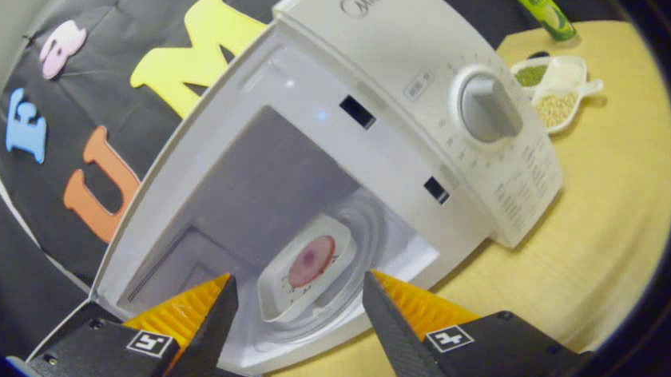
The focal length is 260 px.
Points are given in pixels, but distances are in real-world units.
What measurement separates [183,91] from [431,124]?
53.0 cm

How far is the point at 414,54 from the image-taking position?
0.341ft

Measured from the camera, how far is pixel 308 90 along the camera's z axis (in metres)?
0.12

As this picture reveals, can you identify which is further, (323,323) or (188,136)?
(323,323)

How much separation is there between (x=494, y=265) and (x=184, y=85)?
62.0 cm

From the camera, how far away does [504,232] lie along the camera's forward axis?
0.16 metres

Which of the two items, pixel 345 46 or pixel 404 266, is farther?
pixel 404 266

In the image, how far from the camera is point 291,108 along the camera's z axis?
0.13 metres

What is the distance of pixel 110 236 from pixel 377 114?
0.69 meters

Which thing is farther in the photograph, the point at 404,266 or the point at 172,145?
the point at 404,266

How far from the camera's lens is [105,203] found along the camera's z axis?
0.44 metres

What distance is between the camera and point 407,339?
8.1 centimetres

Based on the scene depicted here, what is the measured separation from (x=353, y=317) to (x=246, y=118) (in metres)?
0.21

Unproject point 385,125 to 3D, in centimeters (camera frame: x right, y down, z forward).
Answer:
(2.8, -3.9, 13.5)

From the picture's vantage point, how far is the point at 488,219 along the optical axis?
0.533 ft

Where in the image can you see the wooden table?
(606, 202)

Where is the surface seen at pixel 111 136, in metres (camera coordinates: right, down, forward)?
(-0.549, -0.142, 0.442)

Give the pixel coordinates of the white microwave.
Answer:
(414, 59)

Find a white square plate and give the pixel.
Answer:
(287,287)

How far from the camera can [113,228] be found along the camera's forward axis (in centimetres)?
45.0
